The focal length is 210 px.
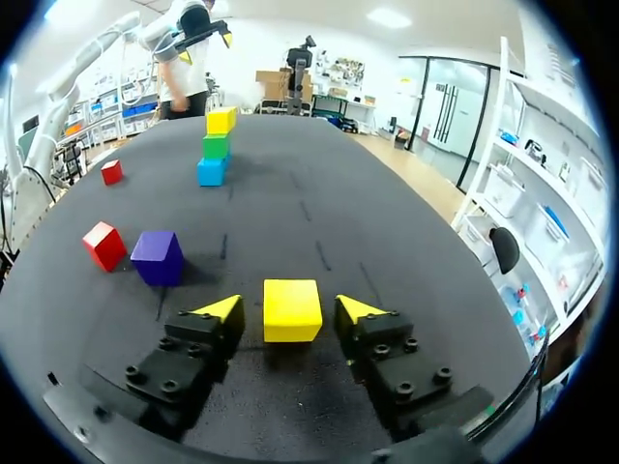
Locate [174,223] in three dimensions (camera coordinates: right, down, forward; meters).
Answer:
(-0.126, -0.002, 0.183)

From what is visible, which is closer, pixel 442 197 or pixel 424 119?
pixel 442 197

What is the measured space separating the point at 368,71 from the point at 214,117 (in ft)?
15.956

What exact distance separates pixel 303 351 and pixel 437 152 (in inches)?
165.45

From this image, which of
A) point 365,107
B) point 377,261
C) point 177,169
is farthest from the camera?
point 365,107

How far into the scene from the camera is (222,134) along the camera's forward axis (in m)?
0.235

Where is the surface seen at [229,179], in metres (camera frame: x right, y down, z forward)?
(-0.092, -0.064, 0.265)

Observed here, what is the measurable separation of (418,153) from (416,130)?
0.538 metres

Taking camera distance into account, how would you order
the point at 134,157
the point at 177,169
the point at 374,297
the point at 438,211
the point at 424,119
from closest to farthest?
the point at 374,297
the point at 177,169
the point at 134,157
the point at 438,211
the point at 424,119

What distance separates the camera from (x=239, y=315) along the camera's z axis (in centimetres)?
9.8

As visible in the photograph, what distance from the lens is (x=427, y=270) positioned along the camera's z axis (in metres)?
0.170

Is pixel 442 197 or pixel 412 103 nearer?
pixel 442 197

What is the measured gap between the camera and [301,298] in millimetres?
106

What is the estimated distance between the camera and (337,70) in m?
3.351

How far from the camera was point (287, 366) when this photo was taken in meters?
0.100

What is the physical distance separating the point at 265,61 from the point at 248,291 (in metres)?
4.452

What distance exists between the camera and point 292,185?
0.267 meters

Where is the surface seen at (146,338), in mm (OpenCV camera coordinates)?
(-100, 75, 92)

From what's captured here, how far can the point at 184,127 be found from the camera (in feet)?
1.704

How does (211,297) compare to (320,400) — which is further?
(211,297)

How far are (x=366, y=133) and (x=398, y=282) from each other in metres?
4.652

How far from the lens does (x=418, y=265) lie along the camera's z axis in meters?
0.174
